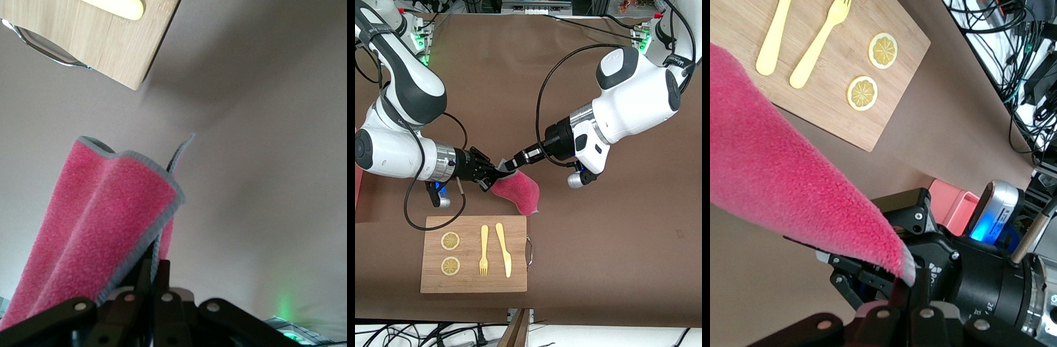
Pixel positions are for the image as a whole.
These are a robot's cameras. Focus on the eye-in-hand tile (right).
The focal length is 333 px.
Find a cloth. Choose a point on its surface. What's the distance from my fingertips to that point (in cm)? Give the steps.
Where the fingertips would meet: pixel (912, 287), depth ≈ 16.4 cm
Cloth: pixel (761, 175), depth ≈ 15.2 cm
Forward = object depth − fingertip depth = 15.2 − 16.4 = -1.2 cm
Right of the fingertips ≈ -6.9 cm
Down from the fingertips ≈ -5.6 cm
Straight-line distance = √(forward² + right² + down²) = √((-1.2)² + (-6.9)² + (-5.6)²) = 9.0 cm
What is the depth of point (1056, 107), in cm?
110.3
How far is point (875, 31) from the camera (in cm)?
53.3
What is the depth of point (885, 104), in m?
0.603
